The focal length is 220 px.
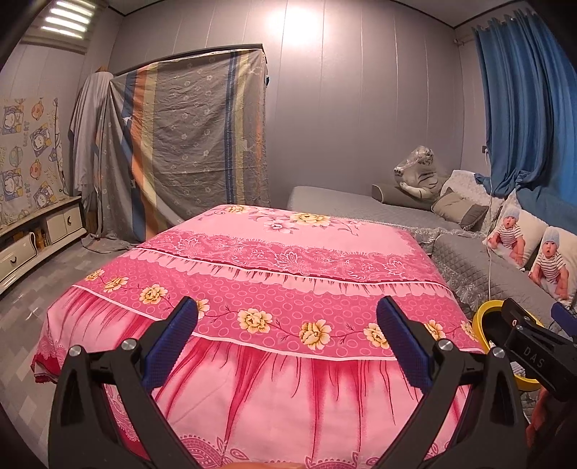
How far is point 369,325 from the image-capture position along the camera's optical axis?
0.282m

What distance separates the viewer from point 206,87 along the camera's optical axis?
1.294 metres

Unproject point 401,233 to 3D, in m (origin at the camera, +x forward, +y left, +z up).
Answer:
(0.639, -0.356, 0.001)

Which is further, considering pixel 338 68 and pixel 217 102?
pixel 338 68

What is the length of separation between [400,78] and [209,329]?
2.566m

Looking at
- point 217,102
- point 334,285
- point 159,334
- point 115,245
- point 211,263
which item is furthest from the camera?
point 115,245

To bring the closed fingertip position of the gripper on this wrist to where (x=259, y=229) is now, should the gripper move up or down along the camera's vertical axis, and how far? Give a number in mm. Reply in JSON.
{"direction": "up", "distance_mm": 48}

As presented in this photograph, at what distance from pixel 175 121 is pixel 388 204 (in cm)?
190.3

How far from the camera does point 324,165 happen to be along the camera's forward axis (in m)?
2.032

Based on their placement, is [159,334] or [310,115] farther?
[310,115]

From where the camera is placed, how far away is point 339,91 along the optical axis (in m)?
1.755

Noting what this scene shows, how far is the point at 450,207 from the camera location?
1531 millimetres

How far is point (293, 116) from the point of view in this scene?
186.1cm

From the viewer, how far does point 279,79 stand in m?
1.726

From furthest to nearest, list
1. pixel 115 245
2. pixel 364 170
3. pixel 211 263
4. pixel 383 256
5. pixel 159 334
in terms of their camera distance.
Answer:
pixel 364 170, pixel 115 245, pixel 383 256, pixel 211 263, pixel 159 334

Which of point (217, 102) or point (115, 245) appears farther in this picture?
point (115, 245)

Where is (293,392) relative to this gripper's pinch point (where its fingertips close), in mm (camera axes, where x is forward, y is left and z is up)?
(47, -5, -121)

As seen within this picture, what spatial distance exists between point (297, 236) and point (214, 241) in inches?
8.28

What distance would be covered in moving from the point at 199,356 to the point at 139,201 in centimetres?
183.9

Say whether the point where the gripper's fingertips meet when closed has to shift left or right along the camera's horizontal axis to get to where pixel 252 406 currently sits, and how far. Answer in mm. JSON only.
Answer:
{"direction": "left", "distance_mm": 34}

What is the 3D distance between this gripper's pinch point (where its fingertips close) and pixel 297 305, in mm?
201

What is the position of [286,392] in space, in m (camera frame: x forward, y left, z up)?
(0.177, 0.002, -0.155)

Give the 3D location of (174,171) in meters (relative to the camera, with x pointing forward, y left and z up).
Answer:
(1.502, 0.882, 0.487)

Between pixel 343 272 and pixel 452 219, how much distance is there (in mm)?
1609

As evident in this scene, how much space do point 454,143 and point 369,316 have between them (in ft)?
8.724

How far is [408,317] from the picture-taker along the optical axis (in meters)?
0.283

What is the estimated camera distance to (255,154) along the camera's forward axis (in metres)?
1.509
